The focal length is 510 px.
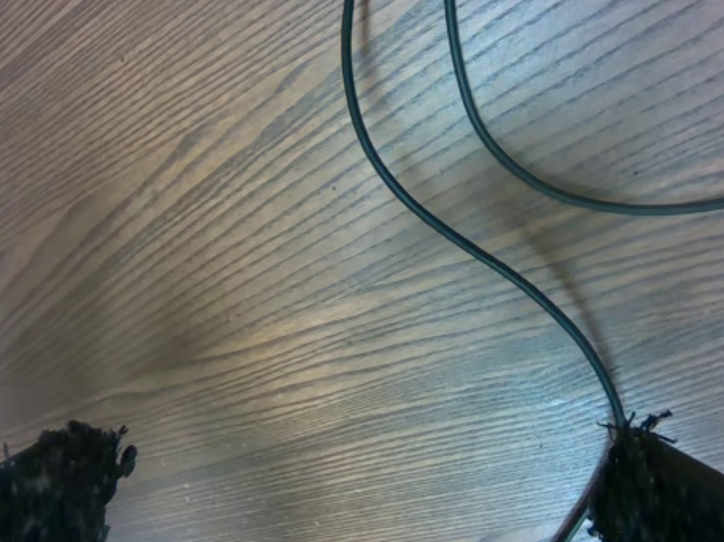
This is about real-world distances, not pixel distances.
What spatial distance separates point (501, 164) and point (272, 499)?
256 millimetres

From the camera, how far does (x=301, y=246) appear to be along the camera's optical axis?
0.284 m

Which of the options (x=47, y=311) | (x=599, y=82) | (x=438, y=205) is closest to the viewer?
(x=599, y=82)

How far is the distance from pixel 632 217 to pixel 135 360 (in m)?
0.309

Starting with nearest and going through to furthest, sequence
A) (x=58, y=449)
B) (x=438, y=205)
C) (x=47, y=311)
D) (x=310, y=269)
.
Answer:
(x=58, y=449) < (x=438, y=205) < (x=310, y=269) < (x=47, y=311)

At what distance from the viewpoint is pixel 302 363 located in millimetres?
303

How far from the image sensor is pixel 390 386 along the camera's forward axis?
29.0cm

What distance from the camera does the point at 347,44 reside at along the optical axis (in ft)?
0.789

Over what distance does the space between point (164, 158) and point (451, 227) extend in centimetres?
17.0

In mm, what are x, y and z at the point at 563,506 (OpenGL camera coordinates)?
(111, -130, -278)

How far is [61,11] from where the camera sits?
0.291 m

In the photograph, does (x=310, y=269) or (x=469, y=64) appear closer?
(x=469, y=64)

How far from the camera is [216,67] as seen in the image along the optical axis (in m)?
0.272

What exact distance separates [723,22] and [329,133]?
17.8 cm

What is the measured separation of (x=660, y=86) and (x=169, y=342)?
0.304m

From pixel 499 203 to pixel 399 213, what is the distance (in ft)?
0.165

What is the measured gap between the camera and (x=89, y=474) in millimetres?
86

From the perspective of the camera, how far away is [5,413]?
0.394 metres

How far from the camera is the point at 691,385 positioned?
242 millimetres

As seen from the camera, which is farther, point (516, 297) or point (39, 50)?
point (39, 50)

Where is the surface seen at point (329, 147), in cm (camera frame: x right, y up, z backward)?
(-1.7, 6.5, -26.5)

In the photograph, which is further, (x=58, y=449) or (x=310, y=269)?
(x=310, y=269)

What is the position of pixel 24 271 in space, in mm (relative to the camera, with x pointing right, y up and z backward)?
(-234, 0, -351)
